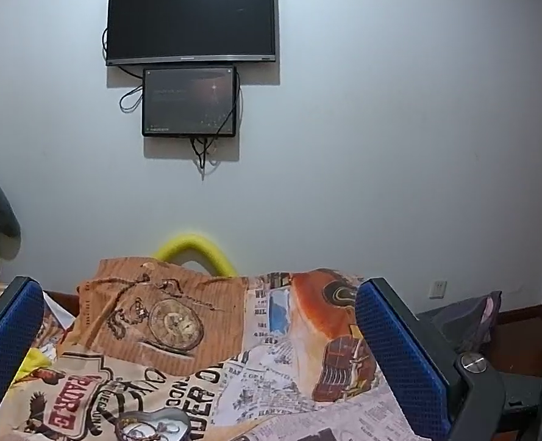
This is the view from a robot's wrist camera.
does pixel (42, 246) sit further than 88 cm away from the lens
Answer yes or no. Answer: Yes.
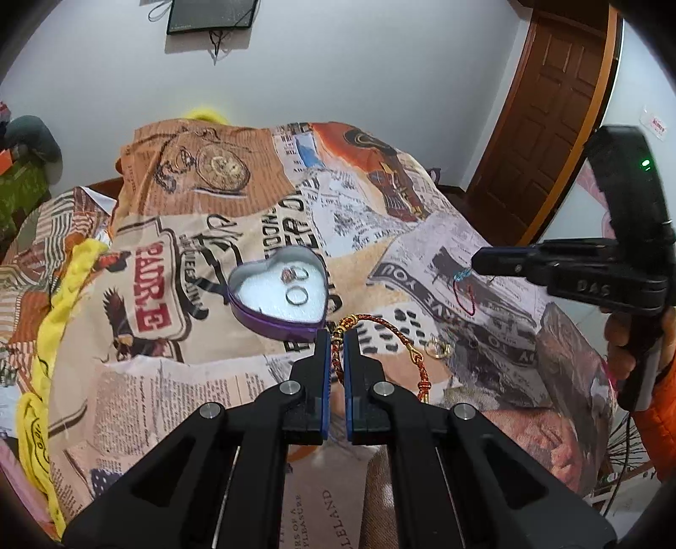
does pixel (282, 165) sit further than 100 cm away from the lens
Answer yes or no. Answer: No.
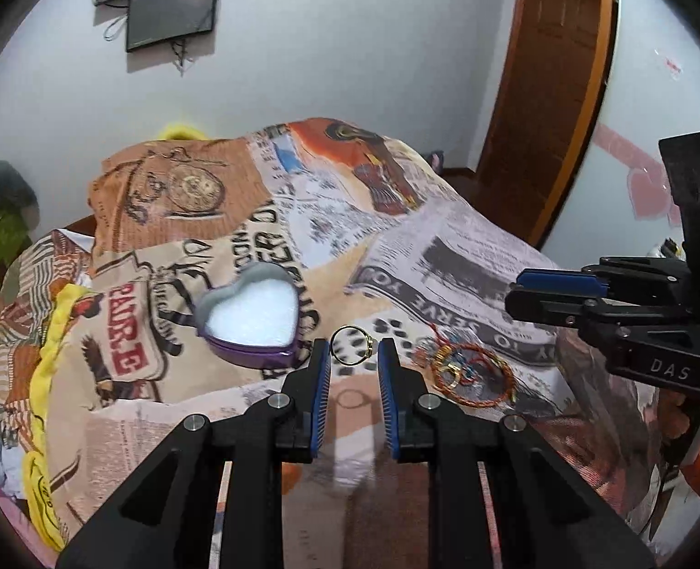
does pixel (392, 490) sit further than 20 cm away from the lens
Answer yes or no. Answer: No.
